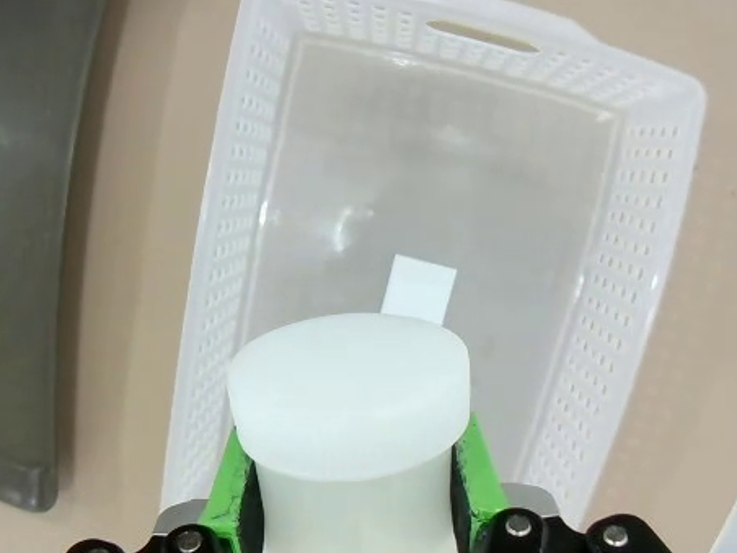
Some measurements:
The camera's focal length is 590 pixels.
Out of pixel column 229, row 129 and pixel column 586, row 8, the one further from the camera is pixel column 586, row 8.
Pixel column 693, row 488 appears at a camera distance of 0.350 m.
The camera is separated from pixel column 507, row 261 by 0.328 m.
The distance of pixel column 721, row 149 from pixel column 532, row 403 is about 0.197 m.
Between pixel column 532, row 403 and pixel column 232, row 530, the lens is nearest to pixel column 232, row 530.
